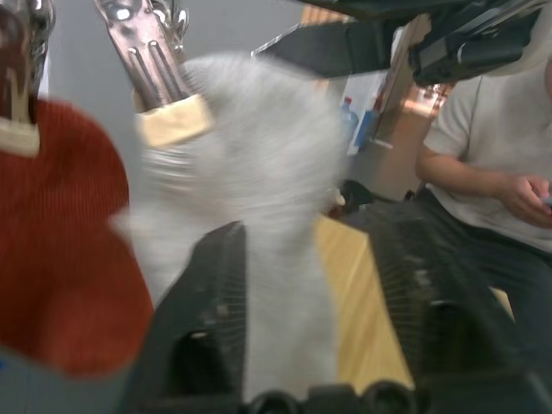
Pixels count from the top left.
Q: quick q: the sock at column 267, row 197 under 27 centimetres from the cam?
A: Yes
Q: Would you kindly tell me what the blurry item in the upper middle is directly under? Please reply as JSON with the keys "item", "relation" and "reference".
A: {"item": "whitish fabric", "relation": "under", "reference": "metal clip"}
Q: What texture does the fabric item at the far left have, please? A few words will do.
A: Fine ribbed knit
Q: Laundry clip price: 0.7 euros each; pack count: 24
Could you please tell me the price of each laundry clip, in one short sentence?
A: Each laundry clip costs 0.7 euros.
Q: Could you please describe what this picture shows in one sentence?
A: A black gripper is close to a blurry whitish piece of fabric hanging from a metal clip, with a reddish-orange fabric item on the left and a seated person on the right.
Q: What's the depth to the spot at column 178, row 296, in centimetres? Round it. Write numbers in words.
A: Seven centimetres
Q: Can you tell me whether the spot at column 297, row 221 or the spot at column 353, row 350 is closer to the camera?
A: The spot at column 297, row 221
